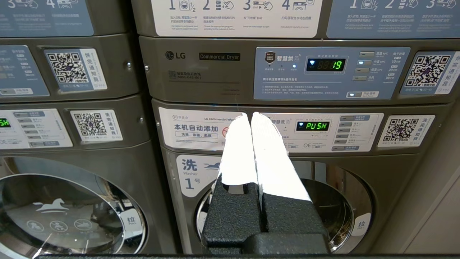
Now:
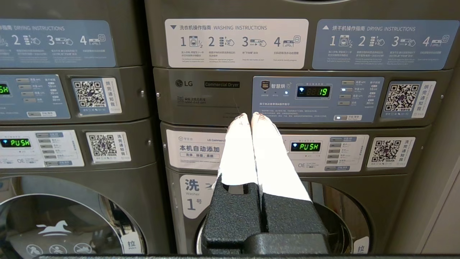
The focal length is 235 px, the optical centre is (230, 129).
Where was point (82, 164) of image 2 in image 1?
[70, 144]
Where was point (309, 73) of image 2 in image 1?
[322, 43]
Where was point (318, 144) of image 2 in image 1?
[327, 123]
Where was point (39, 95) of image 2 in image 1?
[9, 69]
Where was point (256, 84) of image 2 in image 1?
[260, 56]
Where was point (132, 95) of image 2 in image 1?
[118, 69]
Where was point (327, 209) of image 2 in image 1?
[329, 187]
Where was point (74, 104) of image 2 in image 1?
[52, 80]
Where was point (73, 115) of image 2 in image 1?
[53, 92]
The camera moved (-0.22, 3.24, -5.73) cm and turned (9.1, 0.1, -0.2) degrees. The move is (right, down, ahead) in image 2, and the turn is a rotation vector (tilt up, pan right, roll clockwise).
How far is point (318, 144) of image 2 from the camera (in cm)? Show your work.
Same point in image 1: (327, 123)
Lens distortion: small
Corrected for the turn = (327, 123) rotated by (-9.1, -0.1, 0.2) degrees = (327, 161)
Shift in y = 161 - 144 = 17 px
Pixels from centre = 161 - 129 = 32 px
Depth = (focal length * move down - pixels from centre * move ahead) / shift = (235 * 3.24 - 32 * (-5.73)) / 17 = (761.4 - (-183.36)) / 17 = 944.76 / 17 = 55.6 cm
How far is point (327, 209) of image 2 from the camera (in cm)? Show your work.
Same point in image 1: (329, 187)
Lens distortion: small
Corrected for the turn = (329, 187) rotated by (-9.1, -0.1, 0.2) degrees = (334, 229)
Shift in y = 229 - 209 = 20 px
Pixels from centre = 229 - 129 = 100 px
Depth = (focal length * move down - pixels from centre * move ahead) / shift = (235 * 3.24 - 100 * (-5.73)) / 20 = (761.4 - (-573)) / 20 = 1334.4 / 20 = 66.7 cm
